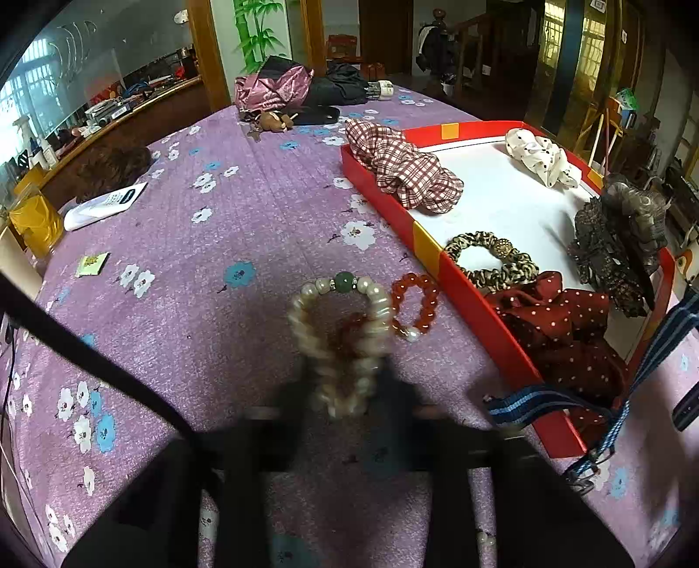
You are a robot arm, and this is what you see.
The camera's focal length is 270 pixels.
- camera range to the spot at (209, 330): 5.7 inches
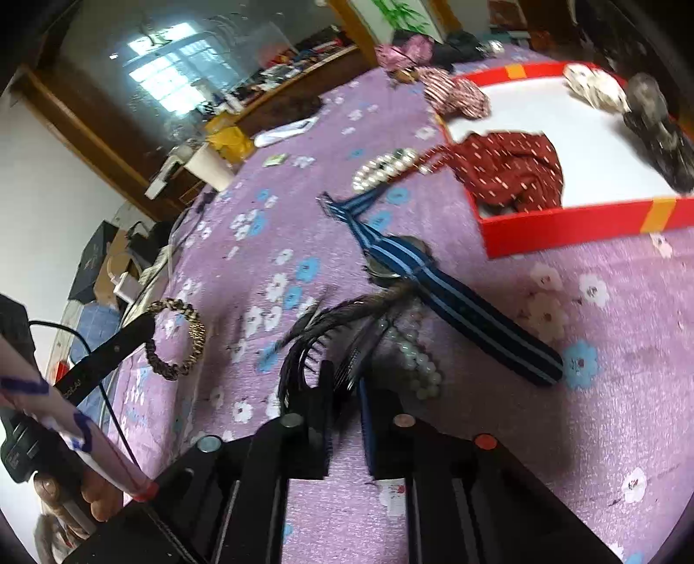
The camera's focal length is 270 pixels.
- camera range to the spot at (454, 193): 6.8 inches
